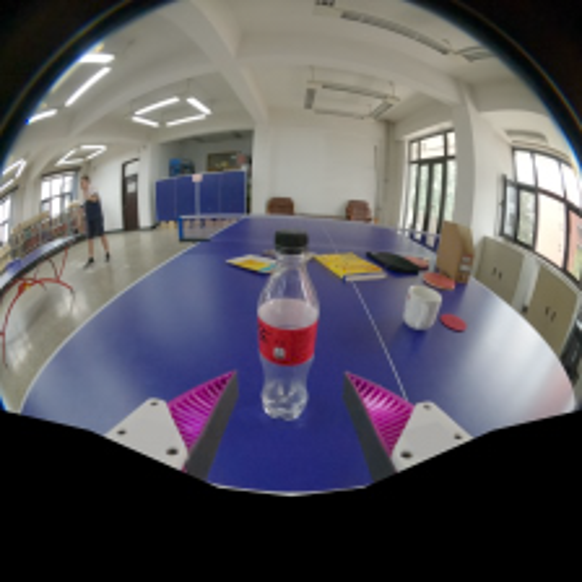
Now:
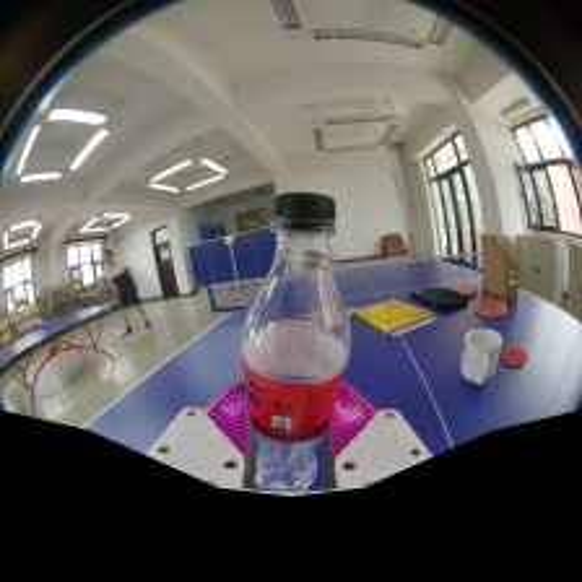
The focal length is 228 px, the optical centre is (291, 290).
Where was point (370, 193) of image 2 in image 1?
[347, 158]
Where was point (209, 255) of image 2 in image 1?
[174, 191]
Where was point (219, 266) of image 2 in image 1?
[183, 202]
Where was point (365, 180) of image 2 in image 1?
[345, 145]
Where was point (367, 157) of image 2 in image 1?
[353, 124]
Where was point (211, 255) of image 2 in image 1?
[177, 191]
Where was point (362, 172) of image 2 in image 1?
[344, 137]
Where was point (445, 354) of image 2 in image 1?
[390, 303]
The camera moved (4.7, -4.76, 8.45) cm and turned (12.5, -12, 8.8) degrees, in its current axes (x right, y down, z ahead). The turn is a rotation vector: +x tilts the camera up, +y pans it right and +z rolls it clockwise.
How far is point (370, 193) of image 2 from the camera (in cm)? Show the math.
Match in image 1: (347, 158)
Lens distortion: too large to triangulate
Estimated depth ≈ 573.2 cm
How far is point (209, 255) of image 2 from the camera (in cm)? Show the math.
Match in image 1: (174, 191)
Lens distortion: too large to triangulate
Estimated depth ≈ 685.1 cm
